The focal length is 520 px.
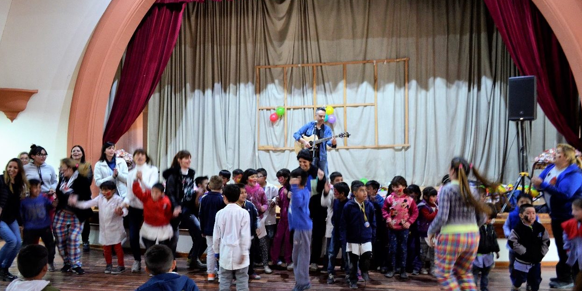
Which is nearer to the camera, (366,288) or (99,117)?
(366,288)

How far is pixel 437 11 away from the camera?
28.6ft

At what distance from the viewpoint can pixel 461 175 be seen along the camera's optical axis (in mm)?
3797

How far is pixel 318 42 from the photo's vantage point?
915 cm

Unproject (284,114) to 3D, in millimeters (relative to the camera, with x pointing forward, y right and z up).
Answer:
(9220, -121, 555)

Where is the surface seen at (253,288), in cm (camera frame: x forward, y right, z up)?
(513, -37, -142)

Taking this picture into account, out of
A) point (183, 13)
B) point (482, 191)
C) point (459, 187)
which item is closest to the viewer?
point (459, 187)

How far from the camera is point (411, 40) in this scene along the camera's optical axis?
878 cm

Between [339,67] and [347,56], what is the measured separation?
219 mm

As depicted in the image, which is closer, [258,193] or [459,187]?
[459,187]

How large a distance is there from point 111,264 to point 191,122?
415 cm

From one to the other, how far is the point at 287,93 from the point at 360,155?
5.60 feet

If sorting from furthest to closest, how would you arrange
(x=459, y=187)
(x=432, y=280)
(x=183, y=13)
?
(x=183, y=13)
(x=432, y=280)
(x=459, y=187)

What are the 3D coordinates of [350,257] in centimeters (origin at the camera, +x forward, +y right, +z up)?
(514, 59, -112)

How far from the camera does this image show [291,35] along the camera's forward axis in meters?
9.24

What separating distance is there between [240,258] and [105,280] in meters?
2.08

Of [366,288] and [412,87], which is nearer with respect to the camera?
[366,288]

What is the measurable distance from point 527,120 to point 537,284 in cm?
340

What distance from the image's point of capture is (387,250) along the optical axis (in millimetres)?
5739

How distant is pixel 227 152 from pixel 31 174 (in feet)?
12.8

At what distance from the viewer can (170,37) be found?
8177 millimetres

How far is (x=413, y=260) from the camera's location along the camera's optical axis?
5.71m

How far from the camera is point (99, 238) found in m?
5.91
